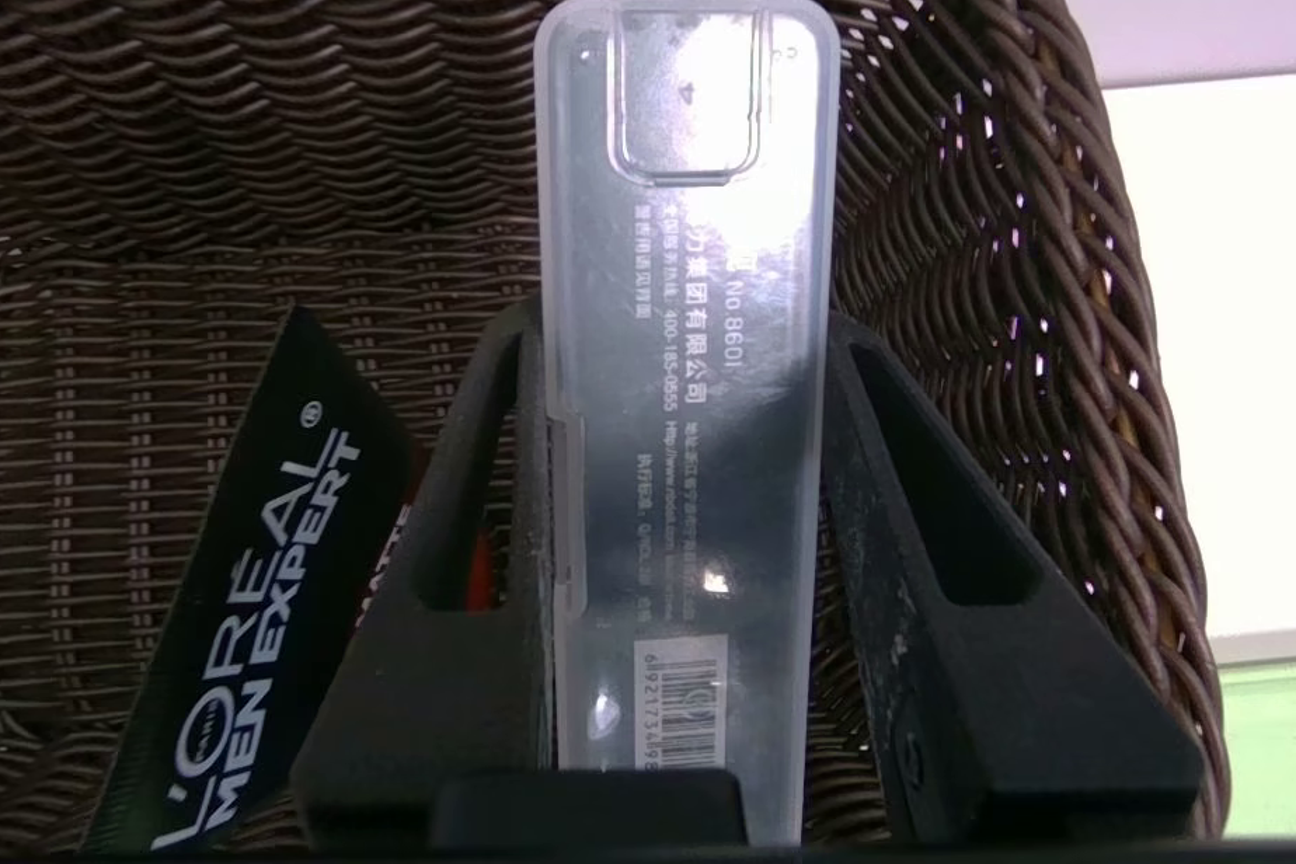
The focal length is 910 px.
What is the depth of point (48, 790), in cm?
20.5
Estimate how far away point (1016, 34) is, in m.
0.16
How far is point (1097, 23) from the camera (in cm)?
24.3
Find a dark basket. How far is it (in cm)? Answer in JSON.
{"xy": [110, 122], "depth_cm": 20.5}
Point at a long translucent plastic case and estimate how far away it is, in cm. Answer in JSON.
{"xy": [683, 73], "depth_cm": 12.7}
